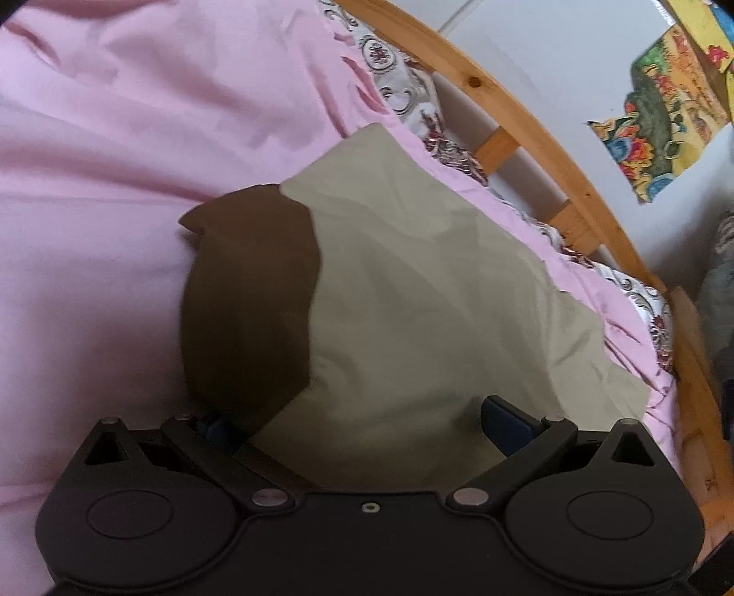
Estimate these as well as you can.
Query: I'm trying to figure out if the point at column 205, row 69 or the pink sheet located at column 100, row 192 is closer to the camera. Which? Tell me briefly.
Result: It's the pink sheet located at column 100, row 192.
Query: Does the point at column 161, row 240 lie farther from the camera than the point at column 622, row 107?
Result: No
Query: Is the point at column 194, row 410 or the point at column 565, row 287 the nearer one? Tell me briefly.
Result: The closer one is the point at column 194, row 410.
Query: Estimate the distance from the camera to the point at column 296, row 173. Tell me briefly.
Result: 23.9 cm or so.
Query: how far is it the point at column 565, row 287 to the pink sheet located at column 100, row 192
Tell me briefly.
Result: Around 52.3 cm, point to point.
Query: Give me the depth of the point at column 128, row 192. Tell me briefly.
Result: 11.8 cm, roughly.
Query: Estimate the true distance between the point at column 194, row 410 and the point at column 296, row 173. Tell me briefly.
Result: My estimate is 18.6 cm.
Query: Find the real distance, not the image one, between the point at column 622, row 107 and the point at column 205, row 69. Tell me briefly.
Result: Around 69.2 cm.
